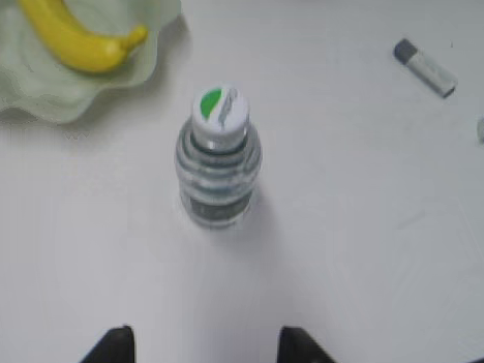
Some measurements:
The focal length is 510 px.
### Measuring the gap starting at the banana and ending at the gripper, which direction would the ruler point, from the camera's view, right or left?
Right

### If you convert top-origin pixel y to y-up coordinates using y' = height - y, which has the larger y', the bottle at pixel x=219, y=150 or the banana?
The banana

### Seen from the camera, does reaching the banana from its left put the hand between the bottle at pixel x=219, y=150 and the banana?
No

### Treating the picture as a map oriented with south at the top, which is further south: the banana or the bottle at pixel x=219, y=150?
The banana

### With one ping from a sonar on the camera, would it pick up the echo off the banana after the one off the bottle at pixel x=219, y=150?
Yes

